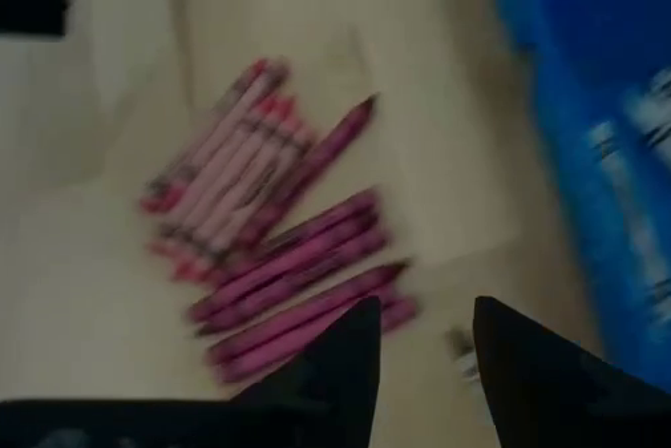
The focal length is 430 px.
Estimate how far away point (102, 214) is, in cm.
20.1
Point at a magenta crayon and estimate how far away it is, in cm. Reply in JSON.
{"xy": [360, 246], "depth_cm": 18.0}
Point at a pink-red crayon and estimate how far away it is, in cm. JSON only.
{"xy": [343, 294], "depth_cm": 17.5}
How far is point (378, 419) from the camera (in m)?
0.168
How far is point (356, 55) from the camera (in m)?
0.209
